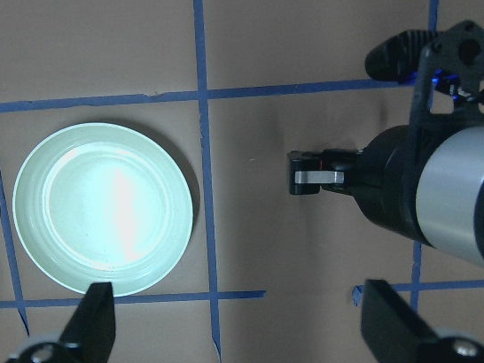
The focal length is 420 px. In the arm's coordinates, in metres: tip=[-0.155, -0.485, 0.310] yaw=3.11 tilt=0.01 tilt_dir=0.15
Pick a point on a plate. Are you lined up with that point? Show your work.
Plate: at (103, 204)
Where the gripper would land: (226, 168)
Gap right in the picture ≈ -0.139 m
Gap up in the picture ≈ -0.038 m
Picture right, in the arm's axes = (cos(yaw), sin(yaw)) = (cos(3.11), sin(3.11)) = (-1.000, 0.032)
Picture up, in the arm's axes = (-sin(yaw), cos(yaw)) = (-0.032, -1.000)
Move = gap right · picture right + gap up · picture up = -0.139 · (-1.000, 0.032) + (-0.038) · (-0.032, -1.000) = (0.140, 0.034) m
New position = tip + move = (-0.155, -0.485) + (0.140, 0.034) = (-0.015, -0.451) m
Length of the move = √(0.140² + 0.034²) = 0.144 m
Lined up (within 0.02 m)? 0.144 ≥ 0.02, so no
